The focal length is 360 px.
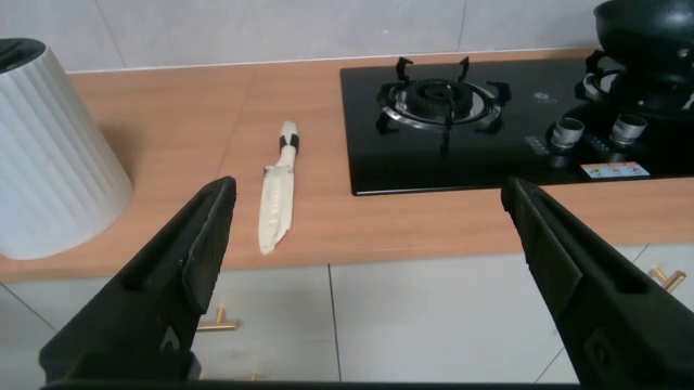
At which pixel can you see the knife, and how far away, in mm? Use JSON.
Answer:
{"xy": [278, 195], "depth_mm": 411}

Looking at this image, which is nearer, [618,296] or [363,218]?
[618,296]

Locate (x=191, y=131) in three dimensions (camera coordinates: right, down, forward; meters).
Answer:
(-0.238, -0.101, 0.544)

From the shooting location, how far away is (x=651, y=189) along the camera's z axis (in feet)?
1.430

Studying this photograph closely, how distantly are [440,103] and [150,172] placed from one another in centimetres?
43.2

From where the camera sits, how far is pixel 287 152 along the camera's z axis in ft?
1.534

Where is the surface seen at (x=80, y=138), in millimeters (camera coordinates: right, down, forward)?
(-271, -60, 358)

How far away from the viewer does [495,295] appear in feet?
1.466

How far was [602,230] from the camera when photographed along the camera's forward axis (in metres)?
0.390

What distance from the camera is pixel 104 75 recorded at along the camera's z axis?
716 mm

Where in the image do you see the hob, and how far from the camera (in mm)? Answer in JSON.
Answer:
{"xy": [488, 119], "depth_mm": 542}

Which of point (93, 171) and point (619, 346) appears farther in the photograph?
point (93, 171)

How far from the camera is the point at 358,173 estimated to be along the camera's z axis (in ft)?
1.487

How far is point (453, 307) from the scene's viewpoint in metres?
0.467

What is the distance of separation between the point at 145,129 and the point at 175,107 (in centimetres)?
7.0

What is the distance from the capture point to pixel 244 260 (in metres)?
0.361

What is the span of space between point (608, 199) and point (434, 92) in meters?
0.285

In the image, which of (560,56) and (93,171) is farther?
(560,56)

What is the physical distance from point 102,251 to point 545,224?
0.420 meters
